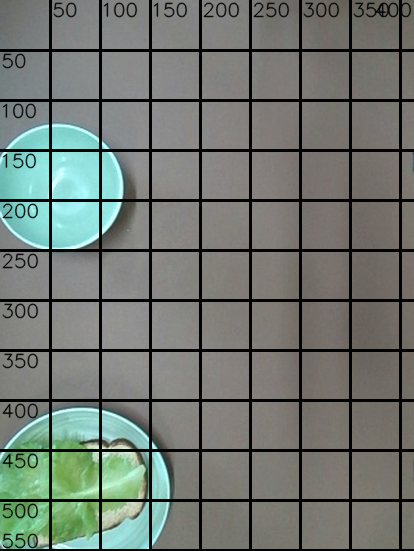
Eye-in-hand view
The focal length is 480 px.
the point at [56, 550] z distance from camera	0.556 m
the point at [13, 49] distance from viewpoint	0.573 m
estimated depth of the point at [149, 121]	0.576 m
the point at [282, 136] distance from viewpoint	0.579 m
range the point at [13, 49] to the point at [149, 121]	0.174 m
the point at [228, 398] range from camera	0.572 m
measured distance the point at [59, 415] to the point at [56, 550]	0.156 m
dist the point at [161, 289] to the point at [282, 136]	0.234 m
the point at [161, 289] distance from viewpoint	0.573 m
